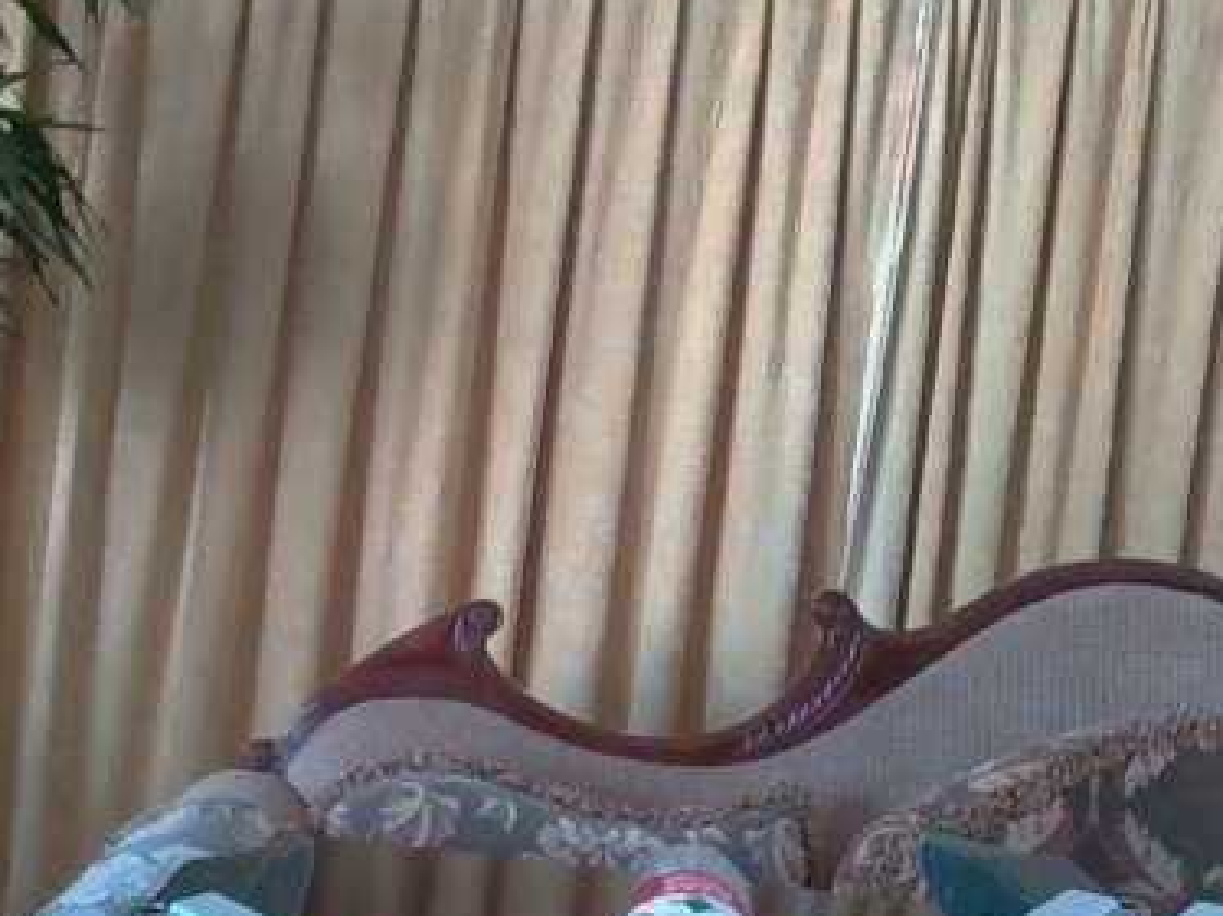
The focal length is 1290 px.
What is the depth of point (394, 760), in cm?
180.9
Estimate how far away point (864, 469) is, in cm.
257.5
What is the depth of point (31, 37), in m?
2.477
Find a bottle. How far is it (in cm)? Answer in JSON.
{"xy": [691, 914], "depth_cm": 60.0}
